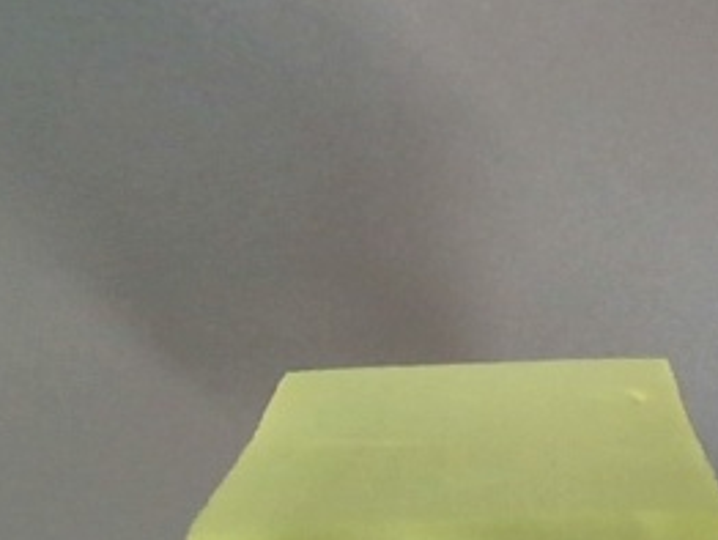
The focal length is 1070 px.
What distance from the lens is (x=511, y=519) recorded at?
0.125 m

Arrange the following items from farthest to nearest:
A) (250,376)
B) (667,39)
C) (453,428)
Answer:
(250,376) > (667,39) > (453,428)

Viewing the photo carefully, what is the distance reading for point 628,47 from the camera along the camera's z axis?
0.841 ft

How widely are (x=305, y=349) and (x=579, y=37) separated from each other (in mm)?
105

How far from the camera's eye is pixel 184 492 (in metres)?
0.285

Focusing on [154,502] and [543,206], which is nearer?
[543,206]

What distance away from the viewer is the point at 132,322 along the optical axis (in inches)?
11.04

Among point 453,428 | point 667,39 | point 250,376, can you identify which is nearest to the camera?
point 453,428

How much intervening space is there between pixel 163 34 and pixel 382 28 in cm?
5.4

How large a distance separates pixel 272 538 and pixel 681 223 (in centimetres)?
16.6

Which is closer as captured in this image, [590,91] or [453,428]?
[453,428]

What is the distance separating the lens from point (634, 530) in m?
0.123

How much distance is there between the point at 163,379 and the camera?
0.924ft

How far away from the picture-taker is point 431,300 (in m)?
0.271

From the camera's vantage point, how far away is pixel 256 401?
0.280 metres

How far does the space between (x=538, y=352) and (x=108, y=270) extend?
0.359 feet

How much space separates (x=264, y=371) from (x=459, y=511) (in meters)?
0.155

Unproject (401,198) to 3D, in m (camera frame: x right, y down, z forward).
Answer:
(0.011, -0.018, 0.268)

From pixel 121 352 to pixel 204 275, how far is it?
0.028 metres

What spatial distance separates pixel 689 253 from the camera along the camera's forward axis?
26.2 centimetres

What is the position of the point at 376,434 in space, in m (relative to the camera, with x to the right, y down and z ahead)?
(0.003, 0.023, 0.152)

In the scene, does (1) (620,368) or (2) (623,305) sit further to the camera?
(2) (623,305)

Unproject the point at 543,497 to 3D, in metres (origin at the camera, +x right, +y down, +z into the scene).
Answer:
(0.023, 0.027, 0.129)
